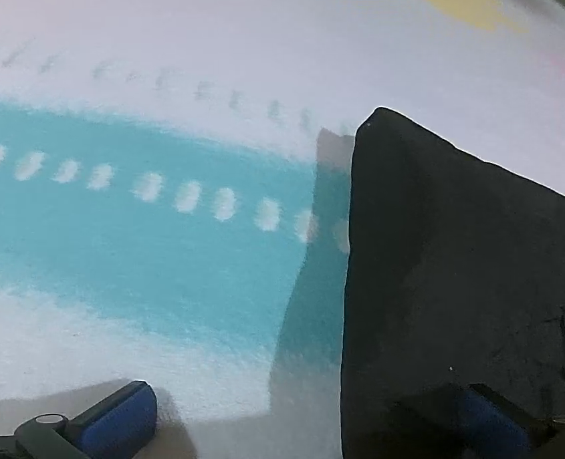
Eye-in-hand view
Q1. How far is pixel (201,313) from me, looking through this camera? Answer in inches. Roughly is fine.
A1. Roughly 7 inches from the viewpoint.

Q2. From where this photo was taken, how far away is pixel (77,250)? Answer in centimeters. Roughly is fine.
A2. About 18 centimeters.

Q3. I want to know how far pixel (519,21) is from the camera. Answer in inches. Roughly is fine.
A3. The camera is 22 inches from pixel (519,21).

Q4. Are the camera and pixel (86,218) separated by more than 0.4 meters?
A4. no

